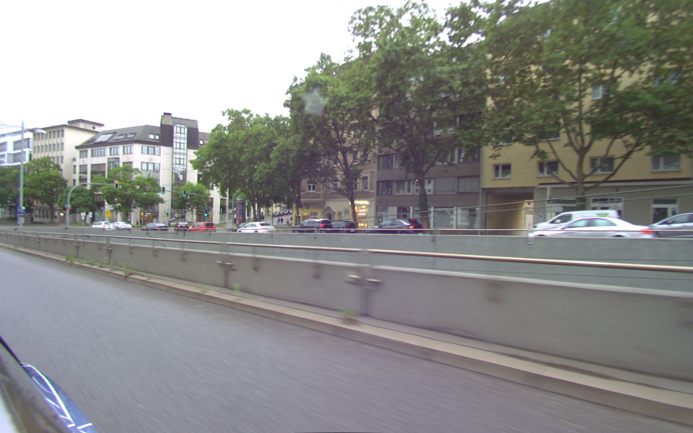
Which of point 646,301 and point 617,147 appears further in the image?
point 617,147

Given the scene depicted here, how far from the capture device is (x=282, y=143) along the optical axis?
3668 cm

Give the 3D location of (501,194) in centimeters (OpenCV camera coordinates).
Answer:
(1504, -192, 3386)

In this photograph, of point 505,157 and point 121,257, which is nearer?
point 121,257

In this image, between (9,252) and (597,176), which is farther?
(597,176)

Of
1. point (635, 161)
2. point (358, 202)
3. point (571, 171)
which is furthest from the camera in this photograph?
point (358, 202)

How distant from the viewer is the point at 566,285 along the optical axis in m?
11.2

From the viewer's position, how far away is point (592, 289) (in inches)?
425

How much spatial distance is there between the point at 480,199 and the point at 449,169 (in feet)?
14.6

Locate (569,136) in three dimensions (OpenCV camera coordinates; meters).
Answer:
(15.22, -5.09, 23.99)

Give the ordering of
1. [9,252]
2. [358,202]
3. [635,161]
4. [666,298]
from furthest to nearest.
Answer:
[358,202] > [635,161] > [9,252] > [666,298]

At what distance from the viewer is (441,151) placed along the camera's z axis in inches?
1207

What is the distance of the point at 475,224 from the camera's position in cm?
3500

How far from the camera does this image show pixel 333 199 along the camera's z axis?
47892 mm

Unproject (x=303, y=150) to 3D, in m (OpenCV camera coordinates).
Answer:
(-3.55, -5.85, 33.40)

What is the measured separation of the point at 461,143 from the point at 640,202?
43.8 feet

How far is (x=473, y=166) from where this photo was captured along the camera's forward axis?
35080mm

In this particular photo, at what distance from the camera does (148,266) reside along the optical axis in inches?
370

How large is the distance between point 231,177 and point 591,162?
40580 millimetres

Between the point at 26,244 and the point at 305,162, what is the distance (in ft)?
71.7

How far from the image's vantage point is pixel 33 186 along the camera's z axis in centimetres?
7907

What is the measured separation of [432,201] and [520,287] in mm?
26328

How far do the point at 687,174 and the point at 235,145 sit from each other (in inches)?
1714
